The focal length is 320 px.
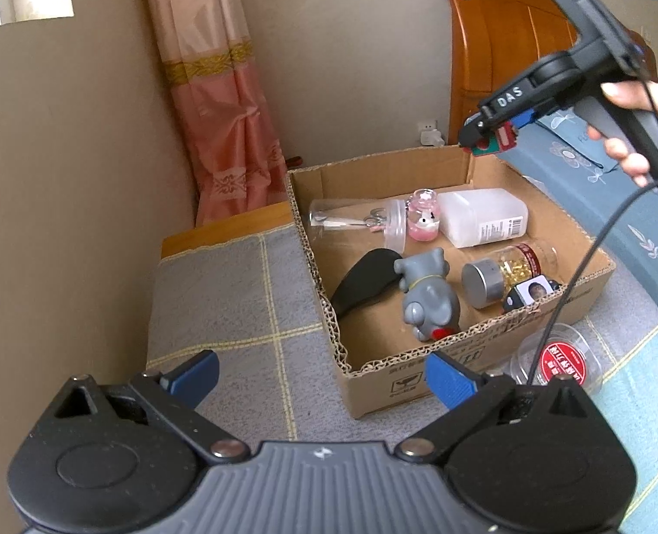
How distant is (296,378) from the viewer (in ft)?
0.81

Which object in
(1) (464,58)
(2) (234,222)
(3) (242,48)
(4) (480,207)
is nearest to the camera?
(4) (480,207)

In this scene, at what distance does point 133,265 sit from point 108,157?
163mm

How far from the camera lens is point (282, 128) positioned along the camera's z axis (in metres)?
1.07

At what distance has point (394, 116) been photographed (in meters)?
1.14

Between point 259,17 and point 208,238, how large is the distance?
2.832ft

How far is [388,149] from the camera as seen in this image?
1.23 metres

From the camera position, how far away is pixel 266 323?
0.948 feet

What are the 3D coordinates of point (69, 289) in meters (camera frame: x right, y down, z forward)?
(-0.254, 0.020, 0.241)

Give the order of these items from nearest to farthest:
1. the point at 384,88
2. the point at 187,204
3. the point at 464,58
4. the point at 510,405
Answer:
the point at 510,405 → the point at 187,204 → the point at 464,58 → the point at 384,88

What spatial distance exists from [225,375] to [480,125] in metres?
0.29

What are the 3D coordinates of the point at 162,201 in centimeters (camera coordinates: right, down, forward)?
(-32.4, -13.1, 56.1)

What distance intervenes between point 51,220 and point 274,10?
0.96 meters

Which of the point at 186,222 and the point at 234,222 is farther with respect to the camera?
the point at 186,222

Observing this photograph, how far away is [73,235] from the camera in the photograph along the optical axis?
262 mm

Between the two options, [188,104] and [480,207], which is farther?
[188,104]

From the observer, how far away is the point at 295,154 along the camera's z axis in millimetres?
1151

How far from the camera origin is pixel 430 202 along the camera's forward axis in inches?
11.86

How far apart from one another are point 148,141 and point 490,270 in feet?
2.00

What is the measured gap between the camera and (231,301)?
309 mm

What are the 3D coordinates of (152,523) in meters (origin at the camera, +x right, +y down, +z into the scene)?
(-0.028, 0.041, 0.033)

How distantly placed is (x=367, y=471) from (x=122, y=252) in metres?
0.43

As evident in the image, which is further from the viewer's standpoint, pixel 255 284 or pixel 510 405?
pixel 255 284
